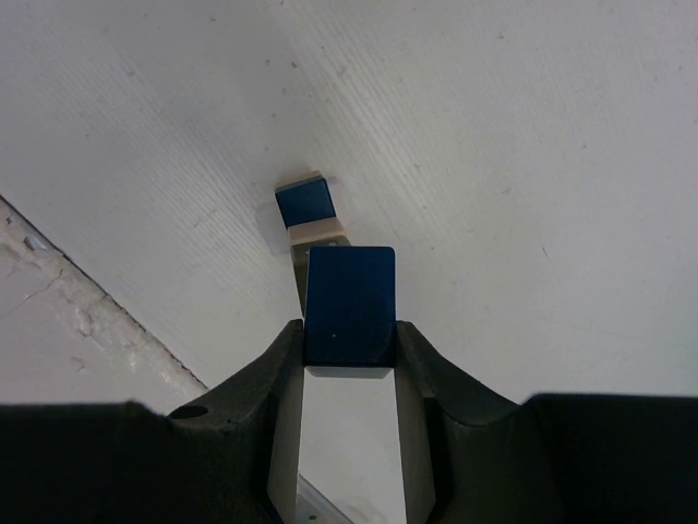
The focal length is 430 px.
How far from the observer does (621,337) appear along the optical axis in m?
0.38

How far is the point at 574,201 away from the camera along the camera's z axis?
319mm

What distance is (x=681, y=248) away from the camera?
0.35 metres

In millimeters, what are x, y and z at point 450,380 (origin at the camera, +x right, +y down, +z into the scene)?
(20, 24, 90)

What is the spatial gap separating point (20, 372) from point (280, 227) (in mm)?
191

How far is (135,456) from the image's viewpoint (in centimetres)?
3.9

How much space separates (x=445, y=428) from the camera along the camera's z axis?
0.07 meters

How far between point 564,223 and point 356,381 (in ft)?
0.66

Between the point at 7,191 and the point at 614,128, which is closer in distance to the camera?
the point at 7,191

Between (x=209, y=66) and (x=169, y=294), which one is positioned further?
(x=169, y=294)

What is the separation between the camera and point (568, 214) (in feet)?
1.06

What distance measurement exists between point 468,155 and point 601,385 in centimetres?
26.1

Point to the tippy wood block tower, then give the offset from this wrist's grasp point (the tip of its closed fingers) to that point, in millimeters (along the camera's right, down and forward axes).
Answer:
[307,207], offset (-27, -52, 91)

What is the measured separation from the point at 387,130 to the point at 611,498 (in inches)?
10.48

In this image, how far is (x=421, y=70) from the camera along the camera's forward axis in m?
0.27

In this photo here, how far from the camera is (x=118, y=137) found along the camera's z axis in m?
0.25

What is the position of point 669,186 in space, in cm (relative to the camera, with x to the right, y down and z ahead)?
(24.1, -6.4, 32.8)

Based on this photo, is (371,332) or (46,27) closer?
(371,332)
